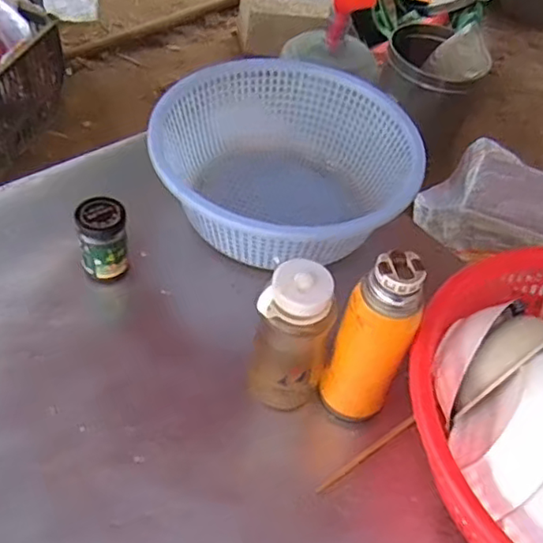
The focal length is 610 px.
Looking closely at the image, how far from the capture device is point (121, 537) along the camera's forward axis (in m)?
0.65

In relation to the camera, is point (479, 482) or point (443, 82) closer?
point (479, 482)

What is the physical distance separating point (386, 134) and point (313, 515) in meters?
0.59

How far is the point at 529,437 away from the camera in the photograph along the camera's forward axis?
578 mm

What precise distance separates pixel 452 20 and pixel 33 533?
7.039 feet

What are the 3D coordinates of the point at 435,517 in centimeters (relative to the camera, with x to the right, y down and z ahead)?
(18.6, 27.9, 70.3)

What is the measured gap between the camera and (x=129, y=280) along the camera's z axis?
87.0 cm

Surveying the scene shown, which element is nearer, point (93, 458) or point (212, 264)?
point (93, 458)

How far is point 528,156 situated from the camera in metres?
2.34

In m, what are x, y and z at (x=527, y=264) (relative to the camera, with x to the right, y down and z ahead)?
(0.333, -0.010, 0.793)

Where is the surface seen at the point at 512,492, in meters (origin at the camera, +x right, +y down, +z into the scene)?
(0.220, 0.202, 0.563)

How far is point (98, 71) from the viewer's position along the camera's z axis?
210.3cm

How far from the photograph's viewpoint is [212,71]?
1.00 m

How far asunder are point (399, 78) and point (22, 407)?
1438 mm

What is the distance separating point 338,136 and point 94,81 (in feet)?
4.28

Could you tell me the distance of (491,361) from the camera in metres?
0.65

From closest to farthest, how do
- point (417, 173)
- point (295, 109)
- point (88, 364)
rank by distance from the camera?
1. point (88, 364)
2. point (417, 173)
3. point (295, 109)

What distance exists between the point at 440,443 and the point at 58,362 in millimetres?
469

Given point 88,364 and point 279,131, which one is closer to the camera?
point 88,364

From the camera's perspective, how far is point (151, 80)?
81.19 inches

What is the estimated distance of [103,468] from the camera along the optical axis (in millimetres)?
690

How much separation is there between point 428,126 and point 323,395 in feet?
4.12

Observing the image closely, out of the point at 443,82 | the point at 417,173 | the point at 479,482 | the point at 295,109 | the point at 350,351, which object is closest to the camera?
the point at 479,482
